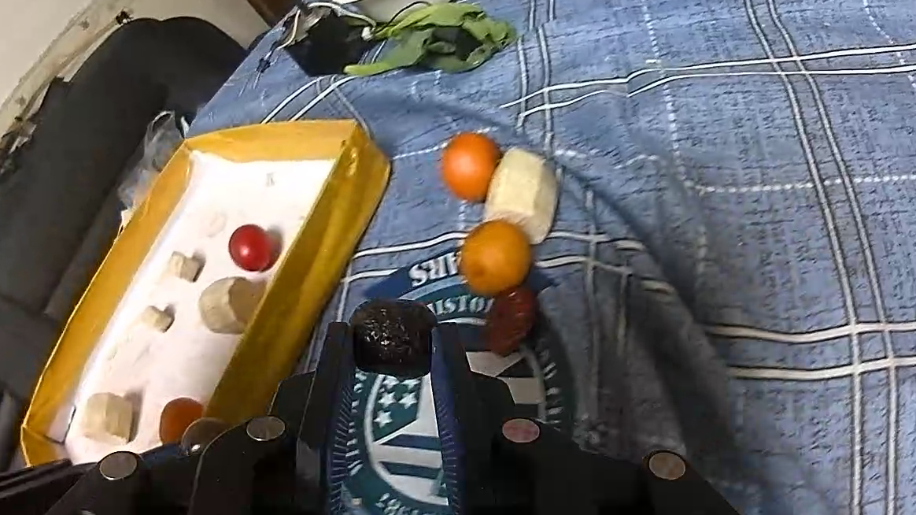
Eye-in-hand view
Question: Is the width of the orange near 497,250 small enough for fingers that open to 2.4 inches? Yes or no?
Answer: yes

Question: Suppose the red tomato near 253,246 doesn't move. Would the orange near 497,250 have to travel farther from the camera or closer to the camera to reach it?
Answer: farther

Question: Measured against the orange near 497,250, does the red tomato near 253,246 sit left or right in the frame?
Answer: left

